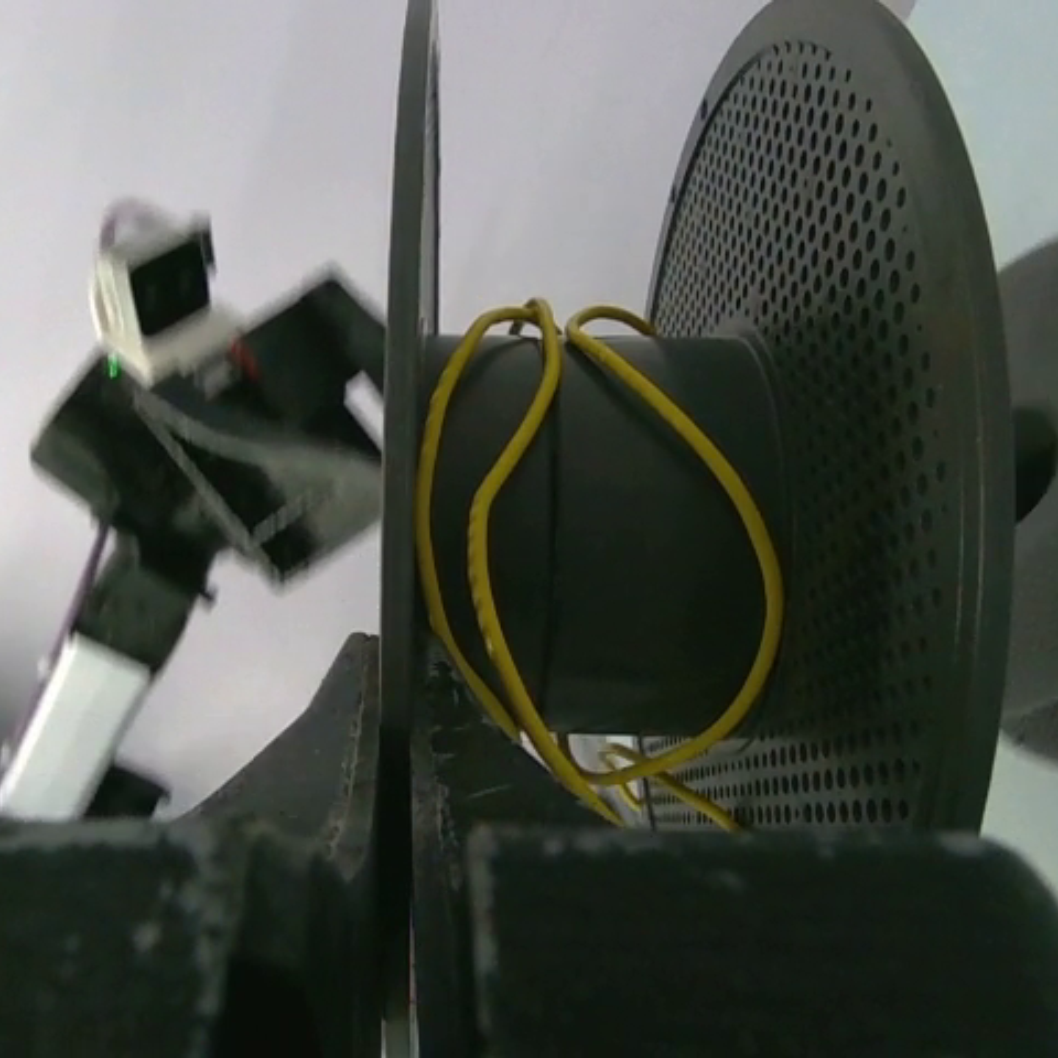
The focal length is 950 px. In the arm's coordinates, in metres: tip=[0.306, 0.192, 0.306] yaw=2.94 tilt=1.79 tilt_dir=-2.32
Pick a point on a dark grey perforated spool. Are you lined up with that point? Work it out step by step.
Dark grey perforated spool: pixel (825, 247)
Spot straight below the gripper: (798, 801)
Error right in the picture ≈ 0.083 m
Error up in the picture ≈ 0.028 m
Picture right, in the arm's axes = (cos(yaw), sin(yaw)) = (cos(2.94), sin(2.94)) = (-0.980, 0.200)
Picture up, in the arm's axes = (-sin(yaw), cos(yaw)) = (-0.200, -0.980)
Move = error right · picture right + error up · picture up = 0.083 · (-0.980, 0.200) + 0.028 · (-0.200, -0.980) = (-0.087, -0.011) m
Goal = tip + move = (0.306, 0.192) + (-0.087, -0.011) = (0.219, 0.181) m
Length of the move = √((-0.087)² + (-0.011)²) = 0.088 m
Lined up (within 0.02 m)? 0.088 ≥ 0.02, so no
